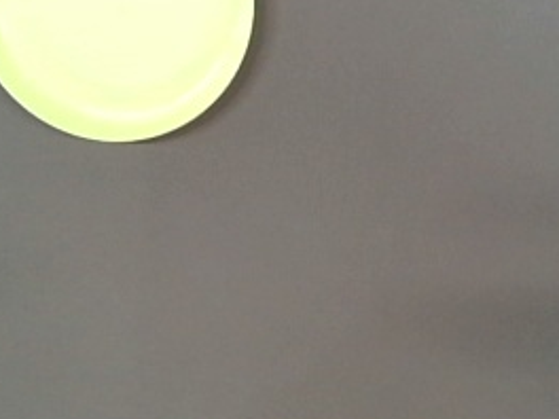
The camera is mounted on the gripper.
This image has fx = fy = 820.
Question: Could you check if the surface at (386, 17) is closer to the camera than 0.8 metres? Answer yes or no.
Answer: yes

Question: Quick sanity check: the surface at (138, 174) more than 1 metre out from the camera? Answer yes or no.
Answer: no

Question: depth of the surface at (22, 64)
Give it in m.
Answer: 0.551 metres.

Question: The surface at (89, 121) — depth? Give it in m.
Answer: Somewhere near 0.557 metres.

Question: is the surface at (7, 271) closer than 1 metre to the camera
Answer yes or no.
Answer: yes

